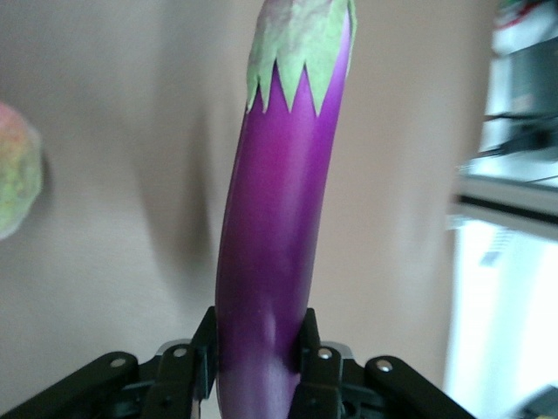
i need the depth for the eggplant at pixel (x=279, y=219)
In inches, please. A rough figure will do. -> 5
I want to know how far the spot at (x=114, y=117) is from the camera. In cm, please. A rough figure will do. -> 19
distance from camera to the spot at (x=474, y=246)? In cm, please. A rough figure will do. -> 38
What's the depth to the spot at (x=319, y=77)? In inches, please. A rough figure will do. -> 4
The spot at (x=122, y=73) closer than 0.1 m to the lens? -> No.
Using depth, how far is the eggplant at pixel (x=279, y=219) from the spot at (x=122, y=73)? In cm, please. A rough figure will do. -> 14
